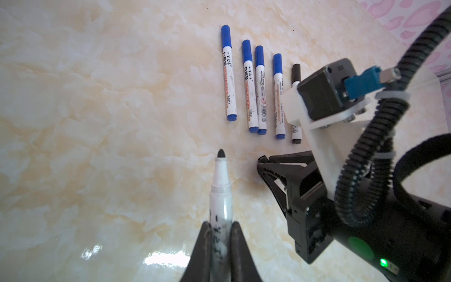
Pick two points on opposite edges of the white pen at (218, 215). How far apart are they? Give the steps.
True size ≈ 1.2 cm
Edge pixels: (210, 215), (232, 215)
Size in the image = 232 - 210 = 22 px
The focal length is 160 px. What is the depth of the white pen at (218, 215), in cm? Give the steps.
Depth = focal length × true size / size in the image = 160 × 1.2 / 22 = 8.7 cm
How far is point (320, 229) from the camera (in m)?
0.134
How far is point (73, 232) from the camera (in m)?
0.144
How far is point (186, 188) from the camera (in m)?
0.187
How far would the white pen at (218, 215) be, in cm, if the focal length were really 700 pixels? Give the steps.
Depth = focal length × true size / size in the image = 700 × 1.2 / 22 = 38.2 cm
